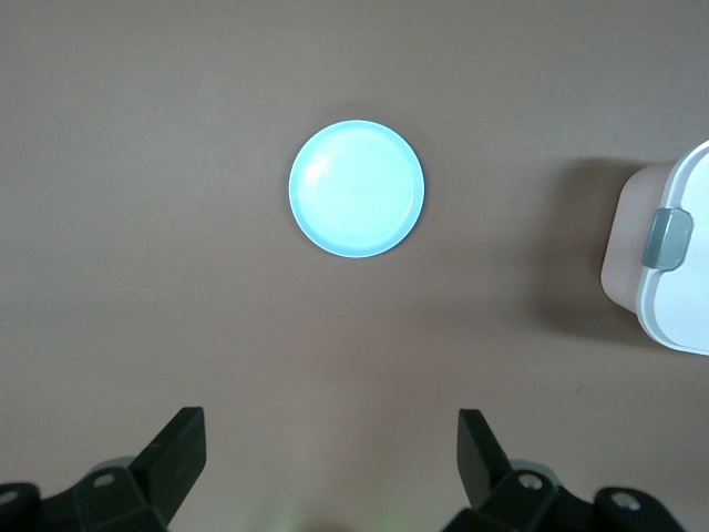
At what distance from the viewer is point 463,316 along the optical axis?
2.069 feet

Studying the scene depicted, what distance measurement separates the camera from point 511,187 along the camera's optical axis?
0.60 metres

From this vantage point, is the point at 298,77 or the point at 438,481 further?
the point at 438,481

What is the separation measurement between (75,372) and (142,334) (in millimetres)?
129

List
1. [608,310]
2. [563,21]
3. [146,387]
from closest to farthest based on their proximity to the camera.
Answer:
[563,21] < [608,310] < [146,387]

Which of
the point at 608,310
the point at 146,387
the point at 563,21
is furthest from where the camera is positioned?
the point at 146,387

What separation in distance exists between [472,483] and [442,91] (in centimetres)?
55.2

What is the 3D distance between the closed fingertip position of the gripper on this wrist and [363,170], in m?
0.47

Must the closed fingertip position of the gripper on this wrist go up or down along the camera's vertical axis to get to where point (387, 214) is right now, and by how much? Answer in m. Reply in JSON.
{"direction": "up", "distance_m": 0.141}

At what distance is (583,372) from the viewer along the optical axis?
64.0 cm

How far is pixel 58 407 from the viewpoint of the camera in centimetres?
67.4

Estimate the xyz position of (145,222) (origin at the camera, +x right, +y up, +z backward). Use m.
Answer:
(-0.308, 0.071, -0.621)

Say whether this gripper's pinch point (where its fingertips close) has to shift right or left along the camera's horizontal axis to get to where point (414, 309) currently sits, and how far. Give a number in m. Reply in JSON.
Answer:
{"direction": "right", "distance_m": 0.094}

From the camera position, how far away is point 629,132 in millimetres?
580

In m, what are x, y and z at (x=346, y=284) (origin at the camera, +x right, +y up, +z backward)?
(-0.017, -0.020, -0.628)

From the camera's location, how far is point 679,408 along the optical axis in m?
0.64

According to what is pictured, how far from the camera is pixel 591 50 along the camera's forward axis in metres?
0.56

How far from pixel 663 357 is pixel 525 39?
0.50 m

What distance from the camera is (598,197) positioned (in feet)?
1.95

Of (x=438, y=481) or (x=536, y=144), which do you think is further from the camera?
(x=438, y=481)

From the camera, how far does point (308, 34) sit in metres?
0.57

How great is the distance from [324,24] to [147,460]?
0.59m

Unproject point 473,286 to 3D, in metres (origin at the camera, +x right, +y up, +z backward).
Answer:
(0.168, -0.023, -0.623)

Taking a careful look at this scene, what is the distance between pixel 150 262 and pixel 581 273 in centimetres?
62.8

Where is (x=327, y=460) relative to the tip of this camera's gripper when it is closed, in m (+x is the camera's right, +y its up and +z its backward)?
(-0.038, -0.237, -0.511)

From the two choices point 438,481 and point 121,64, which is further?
point 438,481

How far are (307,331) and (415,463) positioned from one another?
0.27 m
